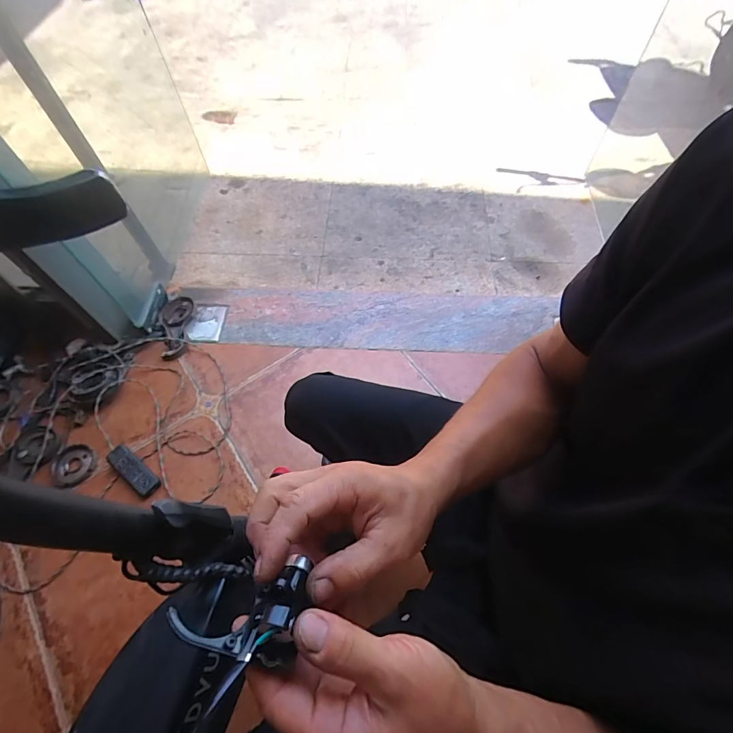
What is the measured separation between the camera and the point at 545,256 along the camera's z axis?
4.412ft

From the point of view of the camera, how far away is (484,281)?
1.30 metres

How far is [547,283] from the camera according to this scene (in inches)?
50.36

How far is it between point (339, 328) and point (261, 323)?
0.22 metres

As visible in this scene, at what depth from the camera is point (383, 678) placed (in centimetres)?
20.1

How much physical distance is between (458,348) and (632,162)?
117.5cm

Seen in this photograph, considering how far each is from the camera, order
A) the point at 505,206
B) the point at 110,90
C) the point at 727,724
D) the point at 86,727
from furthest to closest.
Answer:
the point at 110,90 → the point at 505,206 → the point at 86,727 → the point at 727,724

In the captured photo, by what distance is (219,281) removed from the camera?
1.30m

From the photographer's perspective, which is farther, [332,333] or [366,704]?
[332,333]

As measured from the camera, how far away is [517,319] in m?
1.12

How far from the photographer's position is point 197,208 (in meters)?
1.41

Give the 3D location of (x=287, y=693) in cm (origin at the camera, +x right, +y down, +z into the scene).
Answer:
(-4.1, 16.9, 21.0)

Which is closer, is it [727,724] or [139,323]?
[727,724]

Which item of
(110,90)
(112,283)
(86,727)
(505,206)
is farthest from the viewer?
(110,90)

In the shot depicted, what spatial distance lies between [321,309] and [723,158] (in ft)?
3.26

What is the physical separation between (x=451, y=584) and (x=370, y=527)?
0.25m

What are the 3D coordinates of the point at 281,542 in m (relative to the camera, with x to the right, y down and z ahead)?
(-0.048, 0.098, 0.225)

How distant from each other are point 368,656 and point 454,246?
132.5cm

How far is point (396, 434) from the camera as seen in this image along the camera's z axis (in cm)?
57.2

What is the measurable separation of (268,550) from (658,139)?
80.61 inches

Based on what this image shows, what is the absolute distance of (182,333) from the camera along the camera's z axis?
1.10 metres

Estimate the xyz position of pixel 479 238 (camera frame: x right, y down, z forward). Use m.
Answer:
(0.387, -0.441, 1.388)

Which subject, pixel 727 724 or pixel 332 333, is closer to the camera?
pixel 727 724
